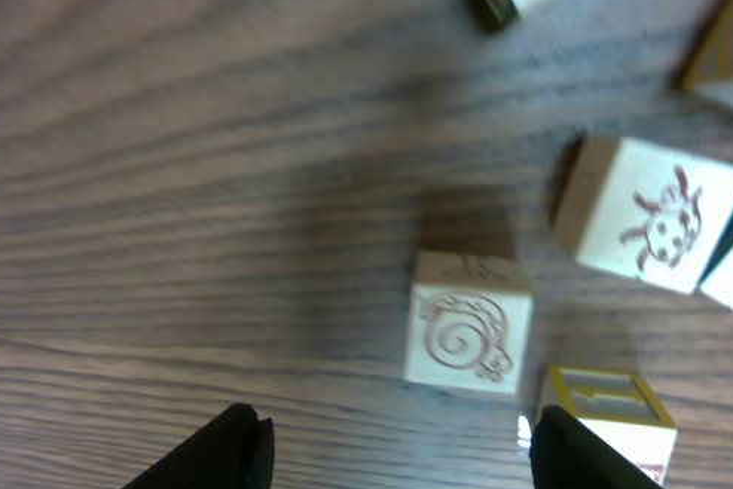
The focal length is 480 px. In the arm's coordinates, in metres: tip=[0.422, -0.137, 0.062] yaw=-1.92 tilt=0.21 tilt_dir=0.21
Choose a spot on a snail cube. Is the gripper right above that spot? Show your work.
Snail cube: at (472, 296)
Going straight down, the gripper lands at: (397, 353)
Gap right in the picture ~ 0.018 m
Gap up in the picture ~ 0.017 m
Picture right, in the arm's axes = (cos(yaw), sin(yaw)) = (cos(-1.92), sin(-1.92)) = (-0.342, -0.940)
Picture up, in the arm's axes = (-sin(yaw), cos(yaw)) = (0.940, -0.342)
Move = gap right * picture right + gap up * picture up = 0.018 * (-0.342, -0.940) + 0.017 * (0.940, -0.342) = (0.010, -0.023) m
Goal = tip + move = (0.422, -0.137) + (0.010, -0.023) = (0.432, -0.160) m
Distance to move = sqrt(0.010**2 + (-0.023)**2) = 0.025 m
Lined up (within 0.02 m)? 0.025 >= 0.02, so no
